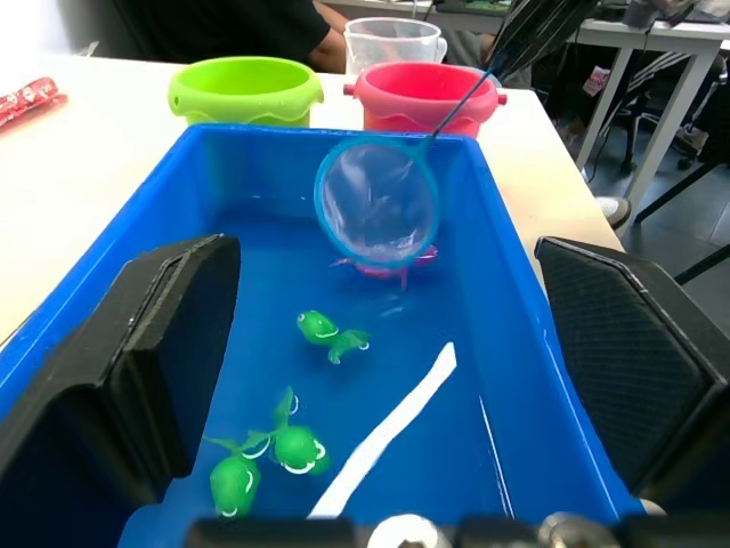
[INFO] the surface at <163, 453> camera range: 6.4 cm
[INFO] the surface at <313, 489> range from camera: 18.2 cm
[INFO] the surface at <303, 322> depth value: 23.7 cm
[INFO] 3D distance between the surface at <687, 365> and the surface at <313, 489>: 16.0 cm
